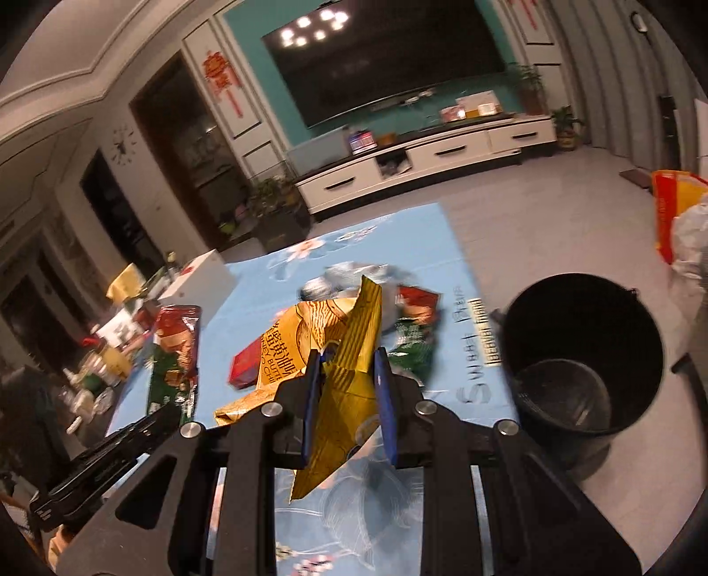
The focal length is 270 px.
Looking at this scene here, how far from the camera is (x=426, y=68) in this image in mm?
1445

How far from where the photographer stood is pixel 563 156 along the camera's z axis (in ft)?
4.713

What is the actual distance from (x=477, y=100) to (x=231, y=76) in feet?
6.492

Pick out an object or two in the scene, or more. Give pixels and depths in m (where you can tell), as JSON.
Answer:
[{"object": "crumpled yellow bag", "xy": [350, 355], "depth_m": 0.115}, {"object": "black bin", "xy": [584, 355]}]

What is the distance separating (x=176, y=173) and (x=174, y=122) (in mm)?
666

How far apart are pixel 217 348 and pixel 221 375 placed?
0.090m

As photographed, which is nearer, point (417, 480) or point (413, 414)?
point (413, 414)

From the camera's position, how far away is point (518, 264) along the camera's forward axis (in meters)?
0.910

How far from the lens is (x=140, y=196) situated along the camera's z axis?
233.4cm

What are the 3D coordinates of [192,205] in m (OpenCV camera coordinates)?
(-1.760, -0.923, 2.575)

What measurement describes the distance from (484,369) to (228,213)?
3667mm

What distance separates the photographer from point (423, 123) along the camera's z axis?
175.5cm

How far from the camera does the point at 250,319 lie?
528 millimetres

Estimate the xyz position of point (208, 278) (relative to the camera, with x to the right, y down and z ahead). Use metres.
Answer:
(-0.355, -0.024, 0.619)

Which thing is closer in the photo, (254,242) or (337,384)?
(337,384)

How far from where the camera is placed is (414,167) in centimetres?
173.4

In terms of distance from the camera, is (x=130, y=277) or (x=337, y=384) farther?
(x=130, y=277)

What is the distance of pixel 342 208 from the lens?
6.593ft
